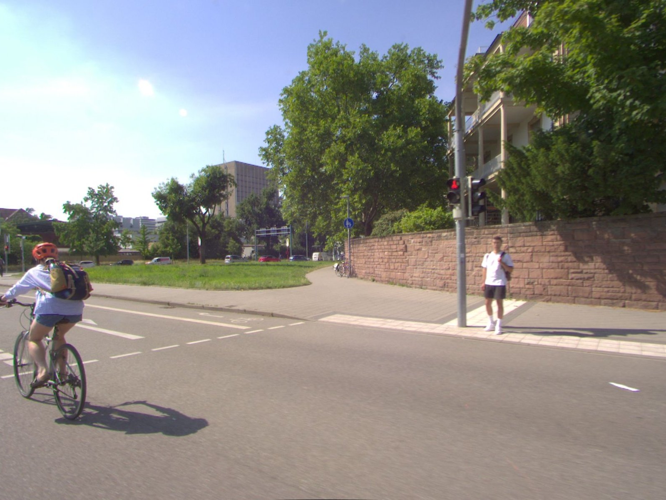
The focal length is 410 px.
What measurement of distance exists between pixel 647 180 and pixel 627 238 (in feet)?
5.02

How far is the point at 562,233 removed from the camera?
11898 millimetres

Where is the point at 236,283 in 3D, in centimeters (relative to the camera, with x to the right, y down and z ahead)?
(-473, 156, 1973)

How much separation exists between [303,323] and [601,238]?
8.28 metres

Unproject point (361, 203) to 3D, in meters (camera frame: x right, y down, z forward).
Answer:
(1.86, -2.93, 26.83)

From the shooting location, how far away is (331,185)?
3117 centimetres

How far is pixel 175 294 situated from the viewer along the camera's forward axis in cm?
1629

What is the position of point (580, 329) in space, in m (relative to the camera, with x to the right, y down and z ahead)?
(5.12, 1.59, 8.55)

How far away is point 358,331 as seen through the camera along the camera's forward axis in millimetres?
8872

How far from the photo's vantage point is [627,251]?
35.2 feet

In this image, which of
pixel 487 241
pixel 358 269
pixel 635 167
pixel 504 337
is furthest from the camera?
pixel 358 269

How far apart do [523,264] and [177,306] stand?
1140 cm

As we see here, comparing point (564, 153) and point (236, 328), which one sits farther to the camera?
point (564, 153)

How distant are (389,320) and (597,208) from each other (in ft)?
21.9

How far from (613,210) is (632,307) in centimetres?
260

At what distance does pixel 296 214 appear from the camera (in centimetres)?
3225

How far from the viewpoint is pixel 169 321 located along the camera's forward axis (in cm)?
1025

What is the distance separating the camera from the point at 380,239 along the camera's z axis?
19.8m

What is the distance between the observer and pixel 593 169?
10.6 metres

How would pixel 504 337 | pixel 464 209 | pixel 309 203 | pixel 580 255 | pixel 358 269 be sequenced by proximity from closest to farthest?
pixel 504 337
pixel 464 209
pixel 580 255
pixel 358 269
pixel 309 203

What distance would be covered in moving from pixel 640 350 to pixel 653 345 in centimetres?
50

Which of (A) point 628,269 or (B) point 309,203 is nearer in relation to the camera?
(A) point 628,269

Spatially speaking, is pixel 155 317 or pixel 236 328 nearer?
pixel 236 328
